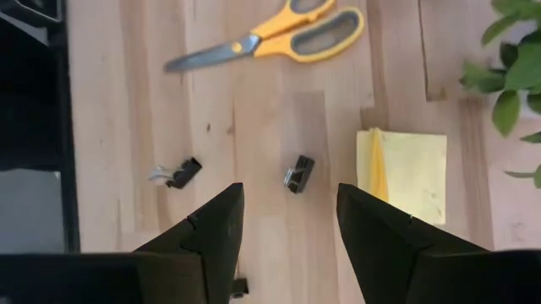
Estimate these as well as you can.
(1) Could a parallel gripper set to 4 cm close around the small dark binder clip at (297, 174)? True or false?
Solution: True
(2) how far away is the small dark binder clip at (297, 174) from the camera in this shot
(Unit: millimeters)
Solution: It's 259 mm away.
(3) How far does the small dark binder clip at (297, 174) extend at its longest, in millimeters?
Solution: 35 mm or so.
